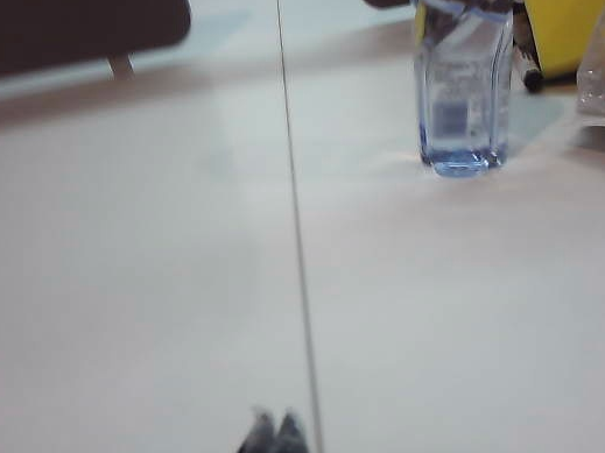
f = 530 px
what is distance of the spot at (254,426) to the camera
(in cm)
I'd estimate 24.3 centimetres.
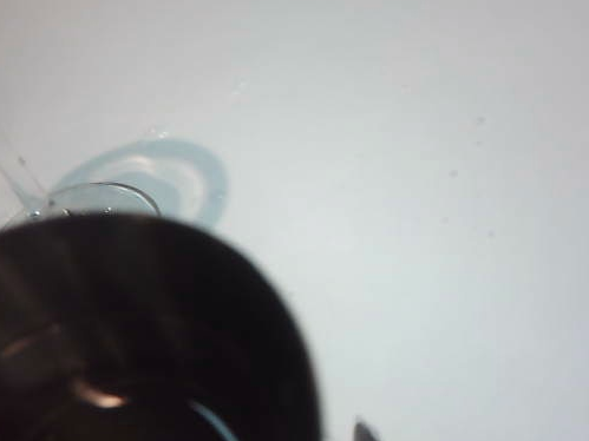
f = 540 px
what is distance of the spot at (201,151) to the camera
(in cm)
I'd estimate 24.5 centimetres.
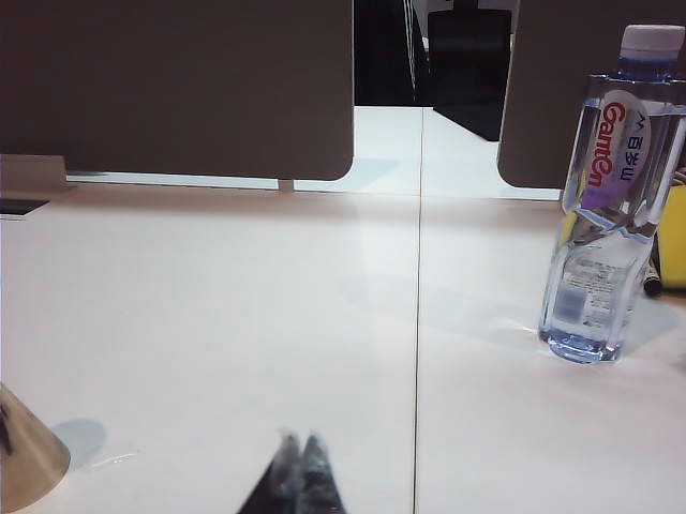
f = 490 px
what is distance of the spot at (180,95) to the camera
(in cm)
I'd estimate 66.4 centimetres.
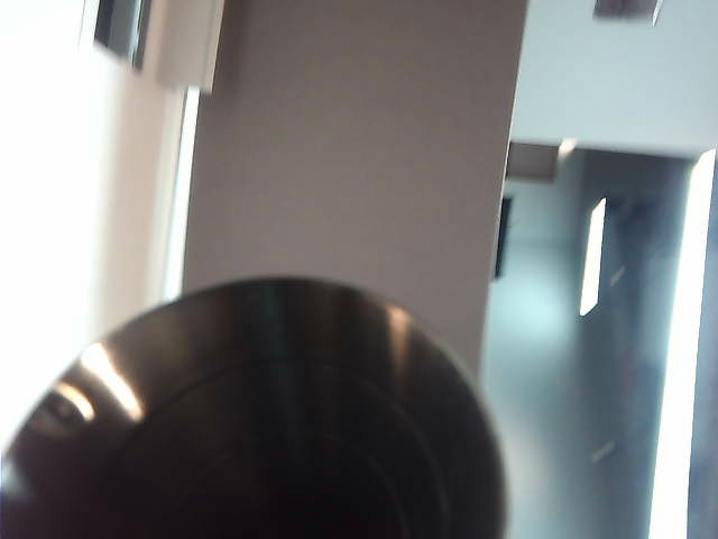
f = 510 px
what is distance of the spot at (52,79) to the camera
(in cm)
I'd estimate 37.6 centimetres.
